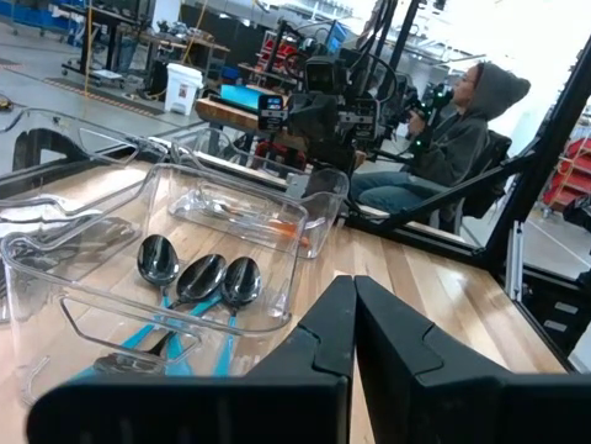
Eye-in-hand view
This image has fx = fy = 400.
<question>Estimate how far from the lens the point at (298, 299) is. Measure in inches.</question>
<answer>18.4 in</answer>
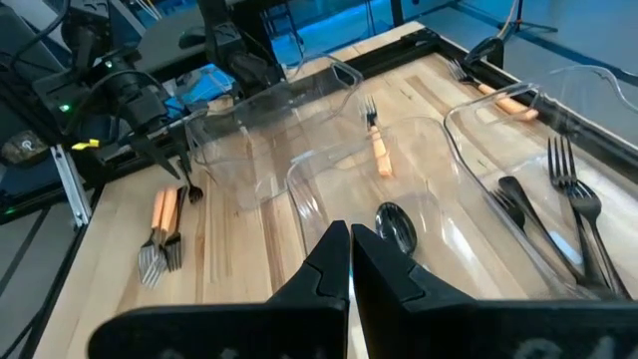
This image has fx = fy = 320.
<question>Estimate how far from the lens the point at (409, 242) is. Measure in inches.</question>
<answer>13.7 in</answer>
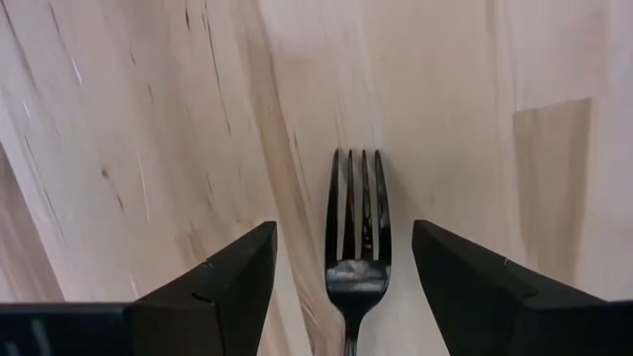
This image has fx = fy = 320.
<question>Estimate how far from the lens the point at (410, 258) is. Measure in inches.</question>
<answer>5.1 in</answer>
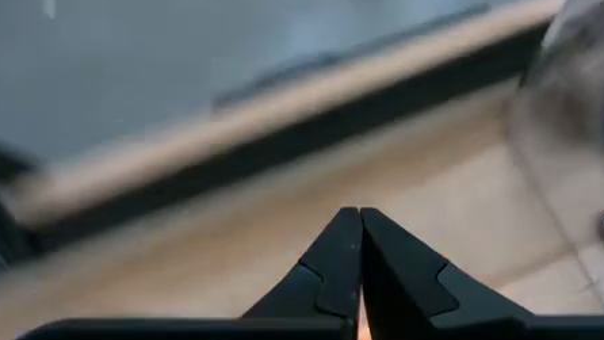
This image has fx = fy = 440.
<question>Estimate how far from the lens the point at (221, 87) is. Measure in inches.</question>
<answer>50.3 in</answer>
